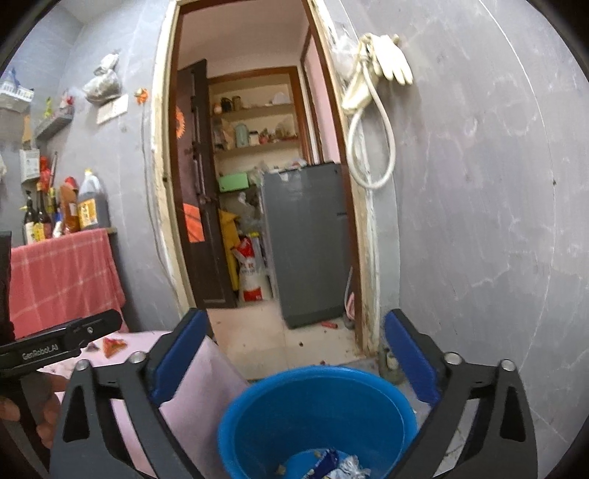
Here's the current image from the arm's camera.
[INFO] more distant of the blue bucket seen at (317,413) / the spot at (136,254): the spot at (136,254)
[INFO] depth of the spot at (456,115): 359mm
[INFO] farther item, the spot at (416,216) vs the spot at (252,168): the spot at (252,168)
[INFO] distance from the spot at (416,216) to the blue bucket seen at (317,413): 622mm
